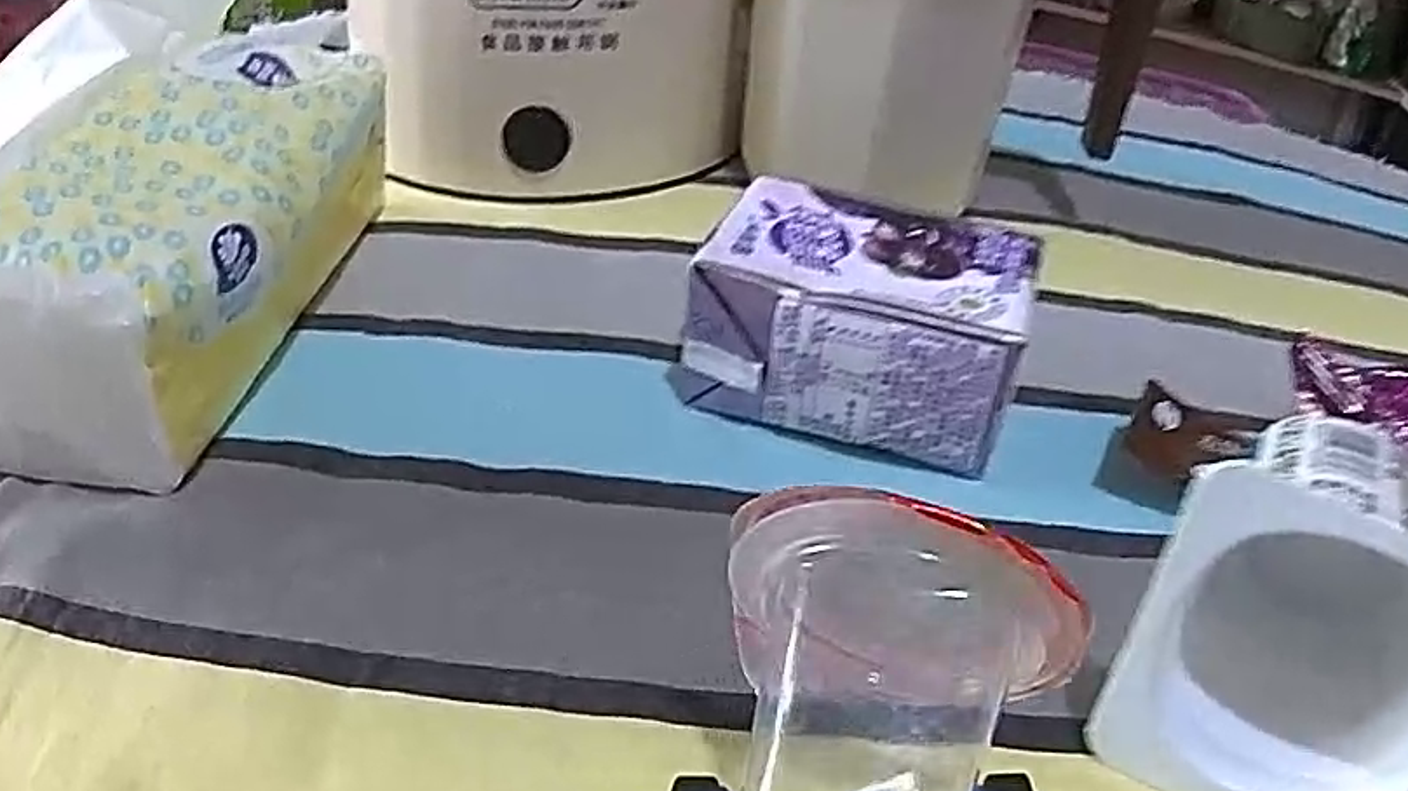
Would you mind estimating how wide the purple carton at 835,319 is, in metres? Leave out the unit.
0.070
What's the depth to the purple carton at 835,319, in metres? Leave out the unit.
0.214
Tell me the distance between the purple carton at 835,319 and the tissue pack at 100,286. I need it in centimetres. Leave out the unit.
14.8
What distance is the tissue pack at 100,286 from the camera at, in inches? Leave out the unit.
6.4
